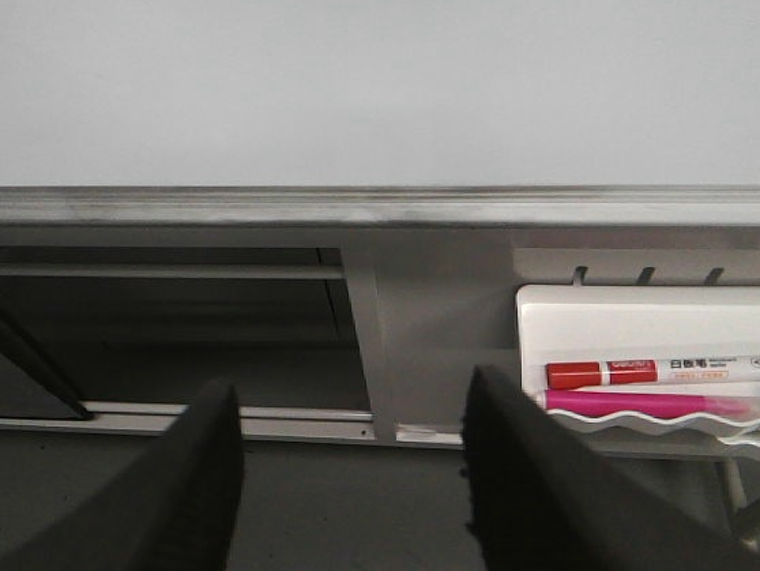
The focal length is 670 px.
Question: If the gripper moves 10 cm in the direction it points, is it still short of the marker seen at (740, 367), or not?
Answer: yes

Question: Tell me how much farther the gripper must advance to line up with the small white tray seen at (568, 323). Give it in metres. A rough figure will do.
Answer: 0.28 m.

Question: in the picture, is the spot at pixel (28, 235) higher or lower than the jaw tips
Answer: In the picture, the spot at pixel (28, 235) appears higher than the jaw tips.

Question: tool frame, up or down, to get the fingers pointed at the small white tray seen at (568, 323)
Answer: Move down.

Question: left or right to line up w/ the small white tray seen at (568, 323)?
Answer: My answer: right.

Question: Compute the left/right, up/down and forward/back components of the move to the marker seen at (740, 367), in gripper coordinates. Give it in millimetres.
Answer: Move 238 mm right, 145 mm down and 255 mm forward.

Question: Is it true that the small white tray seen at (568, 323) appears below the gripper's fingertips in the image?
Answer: No.

